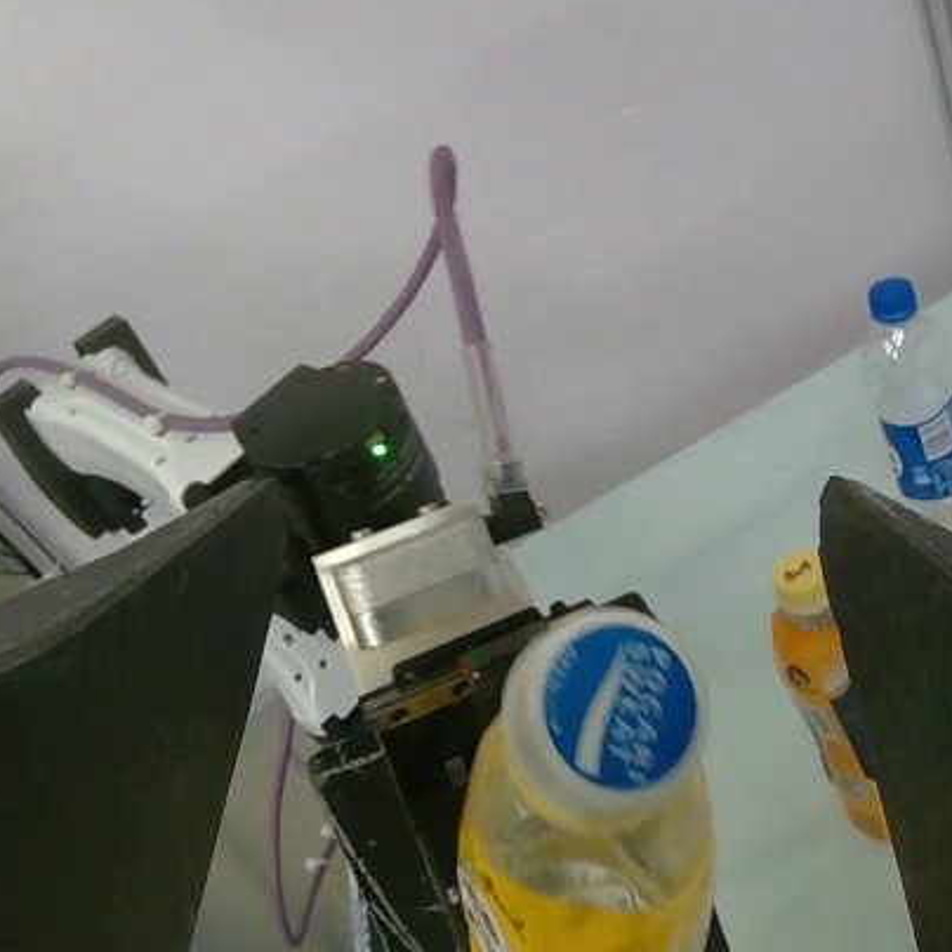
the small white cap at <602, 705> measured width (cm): 3.2
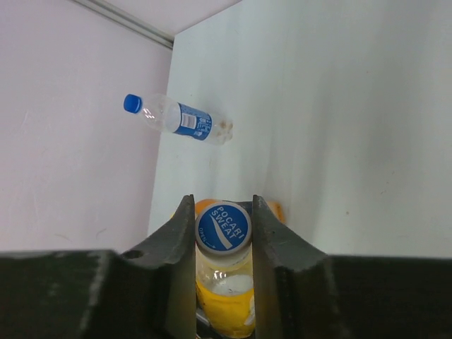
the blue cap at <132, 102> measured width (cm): 2.9
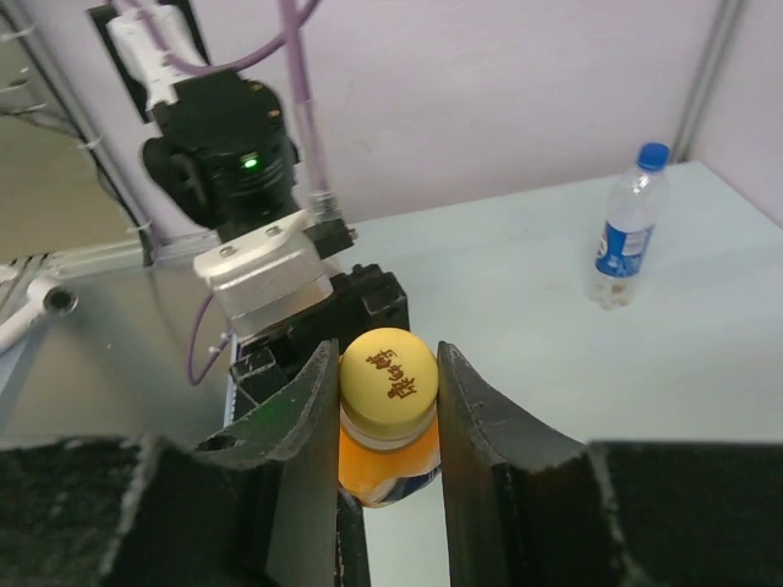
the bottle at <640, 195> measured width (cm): 5.4
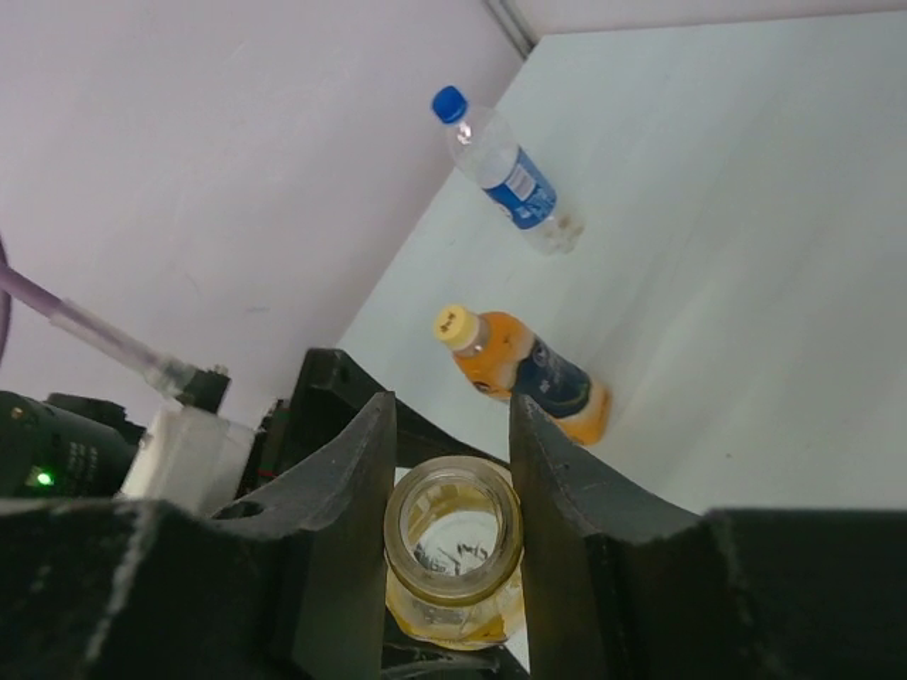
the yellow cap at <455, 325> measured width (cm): 3.1
